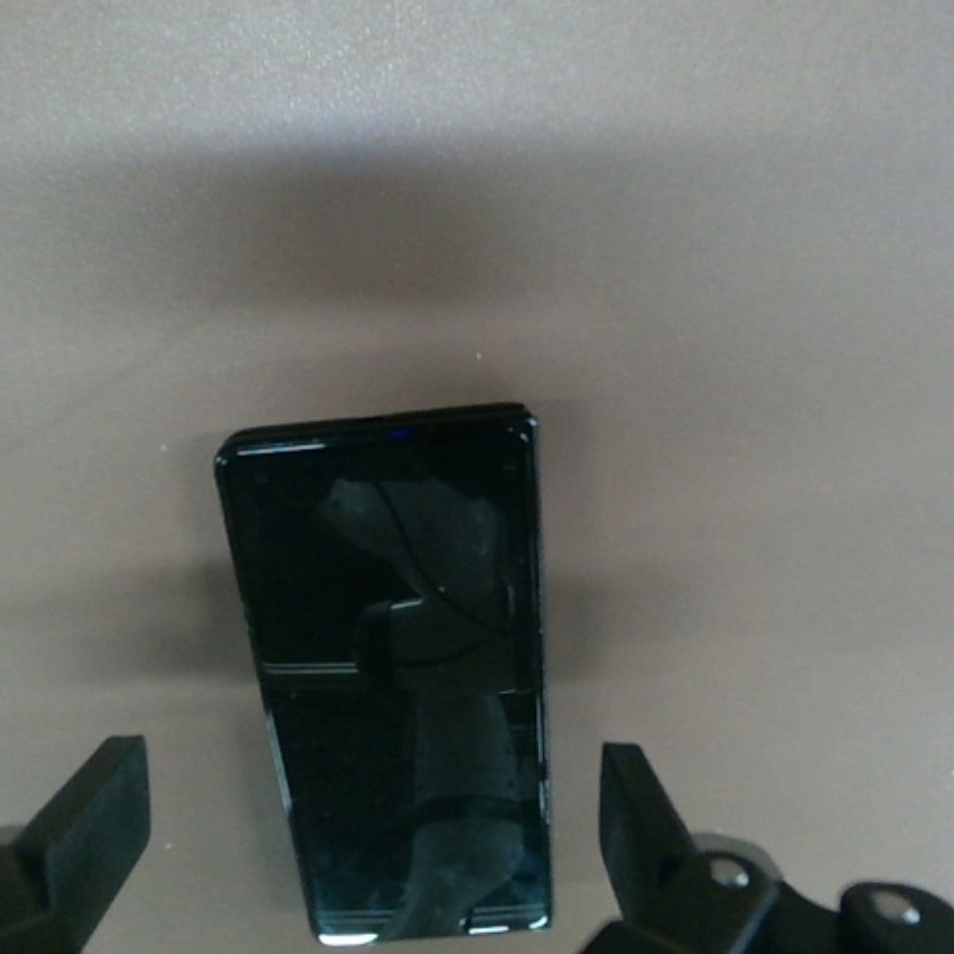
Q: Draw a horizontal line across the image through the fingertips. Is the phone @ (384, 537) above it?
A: Yes.
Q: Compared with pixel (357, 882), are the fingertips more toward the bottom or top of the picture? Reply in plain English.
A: The fingertips are closer to the top edge than pixel (357, 882).
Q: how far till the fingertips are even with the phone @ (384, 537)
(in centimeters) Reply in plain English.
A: The fingertips would come level with the phone after a forward move of 1.6 centimetres.
